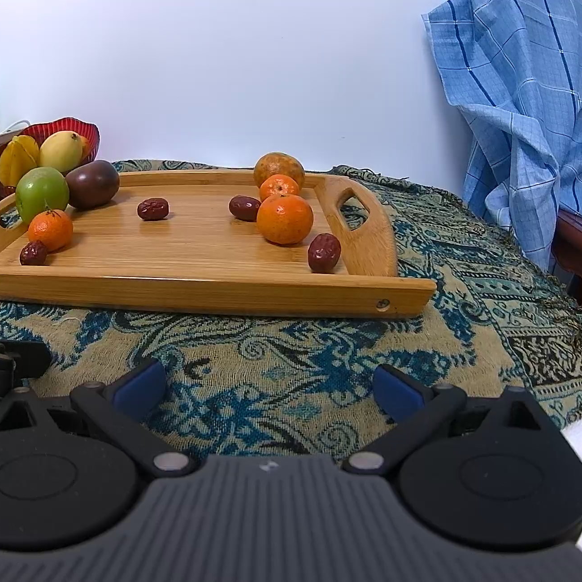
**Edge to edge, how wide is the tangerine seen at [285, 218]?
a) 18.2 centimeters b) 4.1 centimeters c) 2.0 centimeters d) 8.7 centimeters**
b

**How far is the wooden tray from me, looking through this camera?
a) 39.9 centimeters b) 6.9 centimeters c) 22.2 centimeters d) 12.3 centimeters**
c

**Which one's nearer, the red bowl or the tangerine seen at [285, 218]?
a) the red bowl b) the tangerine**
b

